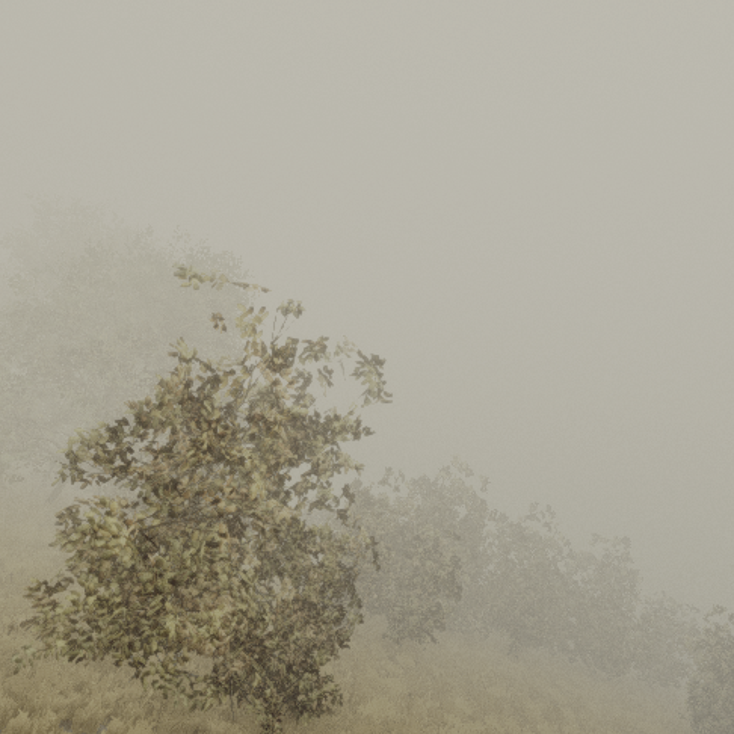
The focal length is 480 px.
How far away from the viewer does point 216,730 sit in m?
8.08

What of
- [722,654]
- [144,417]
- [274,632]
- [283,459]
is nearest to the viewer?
[144,417]

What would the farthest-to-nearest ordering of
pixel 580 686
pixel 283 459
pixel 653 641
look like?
pixel 653 641
pixel 580 686
pixel 283 459

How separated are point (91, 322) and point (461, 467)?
17132 mm

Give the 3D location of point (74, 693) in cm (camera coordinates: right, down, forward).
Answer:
(-406, 460, 746)

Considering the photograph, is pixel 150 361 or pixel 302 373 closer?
pixel 302 373

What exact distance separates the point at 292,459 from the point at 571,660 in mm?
27994

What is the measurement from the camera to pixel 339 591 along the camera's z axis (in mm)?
8877

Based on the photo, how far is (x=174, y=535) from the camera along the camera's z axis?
21.1 ft

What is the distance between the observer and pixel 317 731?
830 centimetres

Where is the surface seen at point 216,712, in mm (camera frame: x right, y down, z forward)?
(-2551, 5995, 8980)

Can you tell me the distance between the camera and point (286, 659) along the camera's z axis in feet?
26.1

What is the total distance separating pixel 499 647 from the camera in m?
23.8

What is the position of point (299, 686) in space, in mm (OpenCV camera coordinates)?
(-1004, 5021, 7980)

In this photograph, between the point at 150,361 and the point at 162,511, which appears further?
the point at 150,361

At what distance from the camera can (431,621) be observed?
53.0 feet

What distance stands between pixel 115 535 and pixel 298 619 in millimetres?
4511

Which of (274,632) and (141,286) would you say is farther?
(141,286)

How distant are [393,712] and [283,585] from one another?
4.93 m

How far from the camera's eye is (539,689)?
18103 mm

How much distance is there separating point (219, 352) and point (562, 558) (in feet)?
71.3

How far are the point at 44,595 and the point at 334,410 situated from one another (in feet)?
13.9

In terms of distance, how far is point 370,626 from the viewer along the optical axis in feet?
60.9
